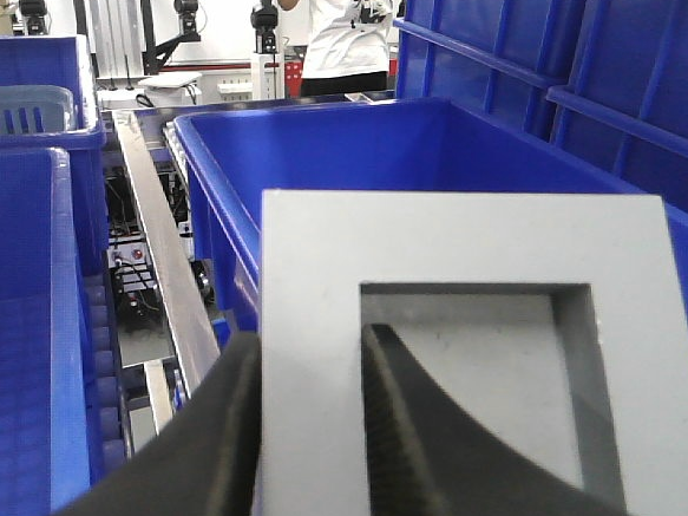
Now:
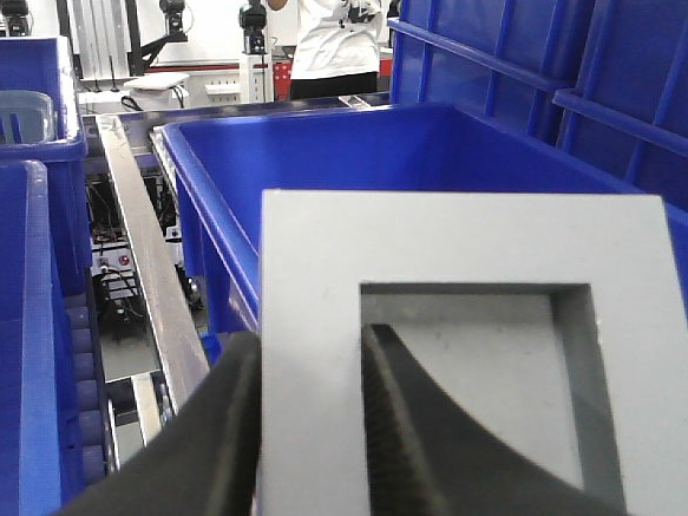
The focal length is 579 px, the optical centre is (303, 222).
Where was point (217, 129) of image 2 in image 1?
[227, 122]
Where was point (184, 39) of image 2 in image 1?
[198, 39]
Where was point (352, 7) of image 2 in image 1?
[363, 8]
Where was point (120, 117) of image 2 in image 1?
[135, 112]
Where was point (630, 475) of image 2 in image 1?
moved
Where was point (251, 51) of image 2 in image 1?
[263, 50]
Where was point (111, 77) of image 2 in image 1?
[126, 76]
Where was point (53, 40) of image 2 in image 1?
[73, 39]
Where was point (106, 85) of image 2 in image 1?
[122, 83]
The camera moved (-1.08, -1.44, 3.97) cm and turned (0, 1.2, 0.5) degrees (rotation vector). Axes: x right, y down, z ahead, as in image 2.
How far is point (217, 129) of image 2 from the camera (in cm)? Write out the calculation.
In image 1: (227, 122)
Lens distortion: small
Without the rotation = (227, 122) rotated by (0, -1.2, -0.5) degrees = (214, 122)
Shift in y = 122 − 129 = -7 px, too small to triangulate
Estimated depth ≈ 57.5 cm
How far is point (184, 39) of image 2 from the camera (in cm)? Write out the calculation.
In image 1: (198, 39)
Lens distortion: small
Without the rotation = (198, 39) rotated by (0, -1.2, -0.5) degrees = (184, 39)
Shift in x = 184 − 184 = 0 px, too small to triangulate
Estimated depth ≈ 235.7 cm
